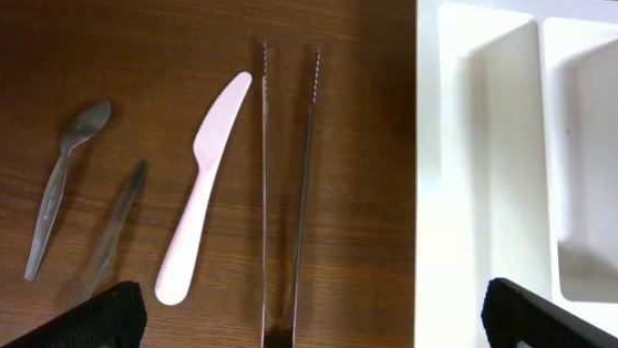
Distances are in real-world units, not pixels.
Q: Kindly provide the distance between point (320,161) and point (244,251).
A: 3.4in
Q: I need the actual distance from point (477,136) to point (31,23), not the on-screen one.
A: 13.8in
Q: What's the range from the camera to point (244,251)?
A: 10.0in
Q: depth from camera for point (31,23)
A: 10.6in
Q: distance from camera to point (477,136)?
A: 11.2in
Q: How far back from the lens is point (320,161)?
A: 10.6in
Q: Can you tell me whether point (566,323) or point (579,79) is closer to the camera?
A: point (566,323)
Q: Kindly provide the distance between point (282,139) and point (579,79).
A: 10.0in
